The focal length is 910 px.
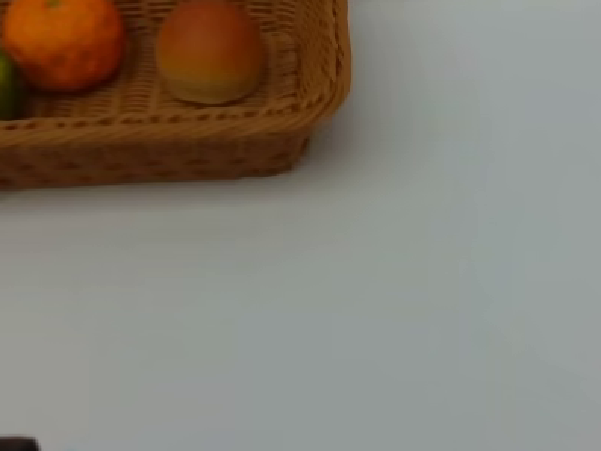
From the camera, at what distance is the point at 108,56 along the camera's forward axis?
0.580 metres

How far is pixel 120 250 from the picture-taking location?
0.520 meters

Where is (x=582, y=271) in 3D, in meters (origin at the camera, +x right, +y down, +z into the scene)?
(0.150, 0.025, 0.482)

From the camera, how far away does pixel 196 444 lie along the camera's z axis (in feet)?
1.405

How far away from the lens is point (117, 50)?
0.589 meters

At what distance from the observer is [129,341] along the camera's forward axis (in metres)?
0.474

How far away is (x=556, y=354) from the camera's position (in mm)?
446

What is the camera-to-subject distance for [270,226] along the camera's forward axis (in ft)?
1.718

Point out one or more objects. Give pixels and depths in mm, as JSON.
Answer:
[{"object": "tan basket", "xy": [105, 147], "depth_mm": 515}]

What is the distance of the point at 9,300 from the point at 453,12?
14.35 inches

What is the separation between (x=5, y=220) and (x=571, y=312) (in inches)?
12.81

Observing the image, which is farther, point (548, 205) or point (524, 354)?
point (548, 205)

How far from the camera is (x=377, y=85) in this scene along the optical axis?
0.607 metres

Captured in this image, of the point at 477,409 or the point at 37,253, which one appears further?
the point at 37,253

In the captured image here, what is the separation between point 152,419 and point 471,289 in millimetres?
177

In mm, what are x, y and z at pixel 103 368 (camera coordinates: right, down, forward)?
(-99, 72, 463)

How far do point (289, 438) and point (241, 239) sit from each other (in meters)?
0.133

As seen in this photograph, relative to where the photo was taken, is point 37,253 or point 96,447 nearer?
point 96,447
